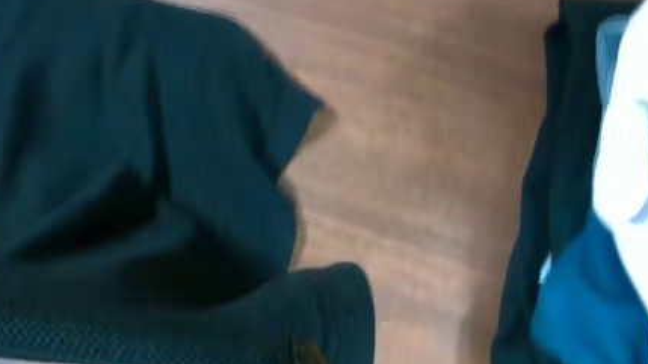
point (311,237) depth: 336 millimeters.
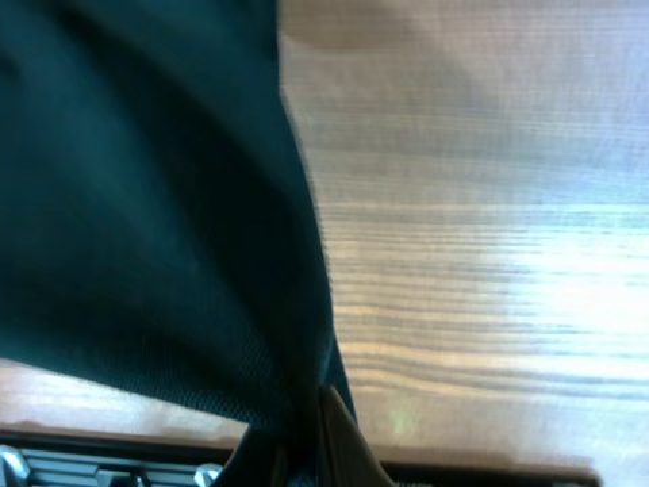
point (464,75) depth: 210 millimeters.
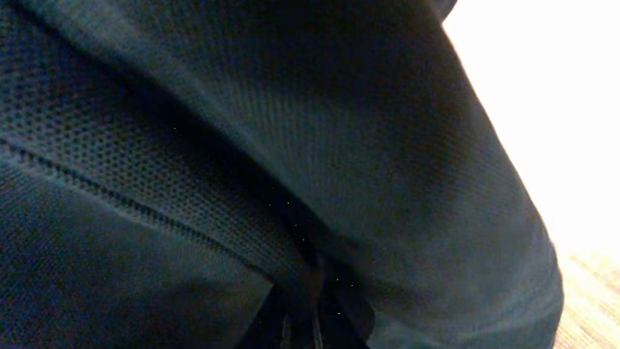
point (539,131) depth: 217 millimeters.
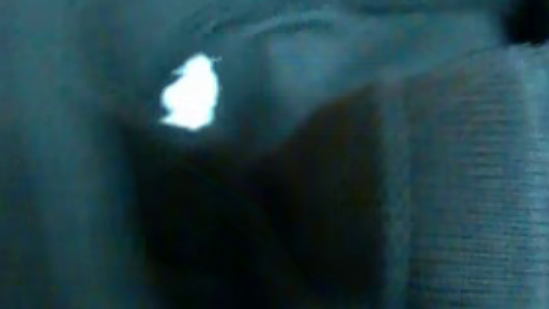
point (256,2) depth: 138 millimeters.
